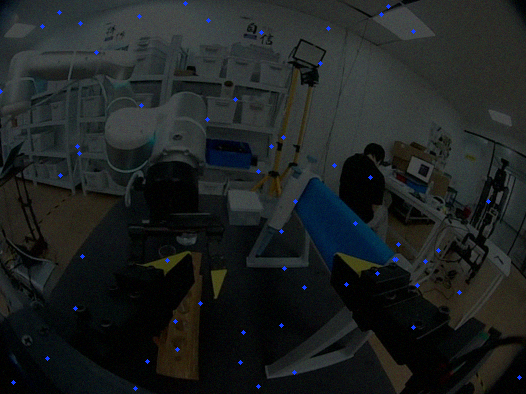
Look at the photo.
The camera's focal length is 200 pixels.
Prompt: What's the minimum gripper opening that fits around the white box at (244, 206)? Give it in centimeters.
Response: 11.6

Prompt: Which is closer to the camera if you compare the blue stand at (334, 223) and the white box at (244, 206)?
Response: blue stand

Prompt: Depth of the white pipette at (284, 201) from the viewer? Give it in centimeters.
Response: 33.7

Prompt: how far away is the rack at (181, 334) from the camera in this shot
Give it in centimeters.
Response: 19.3

